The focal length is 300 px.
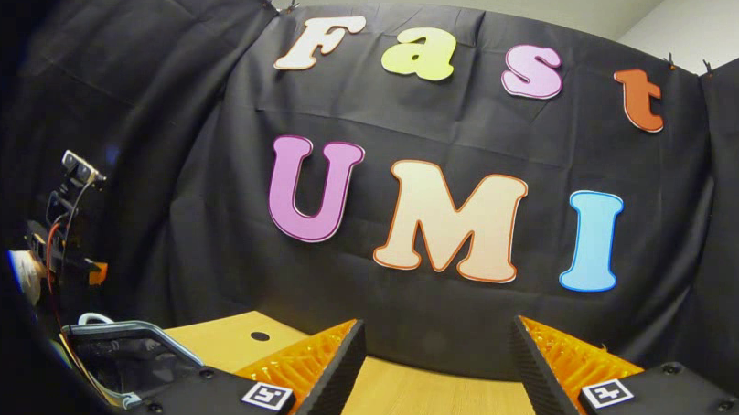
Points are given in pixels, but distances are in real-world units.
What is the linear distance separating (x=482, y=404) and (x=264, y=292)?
70.2 centimetres

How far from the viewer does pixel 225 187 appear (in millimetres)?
899

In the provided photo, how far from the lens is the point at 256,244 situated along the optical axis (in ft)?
2.780

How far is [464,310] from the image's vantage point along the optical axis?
680 mm

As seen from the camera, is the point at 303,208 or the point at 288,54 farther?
the point at 288,54

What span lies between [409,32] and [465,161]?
59.9 centimetres

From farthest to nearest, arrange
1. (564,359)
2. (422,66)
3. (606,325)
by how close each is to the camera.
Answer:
(422,66)
(606,325)
(564,359)

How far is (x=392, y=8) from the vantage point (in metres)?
0.923

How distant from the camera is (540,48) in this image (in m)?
0.733

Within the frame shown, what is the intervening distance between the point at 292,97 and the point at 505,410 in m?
1.192

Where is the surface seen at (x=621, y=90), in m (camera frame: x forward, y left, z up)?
(0.616, -0.795, 0.438)

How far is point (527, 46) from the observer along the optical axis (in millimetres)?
751

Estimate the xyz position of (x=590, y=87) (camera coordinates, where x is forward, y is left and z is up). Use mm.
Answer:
(660, -679, 441)

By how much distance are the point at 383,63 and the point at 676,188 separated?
3.498 feet

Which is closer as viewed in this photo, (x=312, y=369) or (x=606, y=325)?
(x=312, y=369)

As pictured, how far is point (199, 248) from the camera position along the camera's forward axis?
0.889 m

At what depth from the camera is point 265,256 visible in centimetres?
83.7
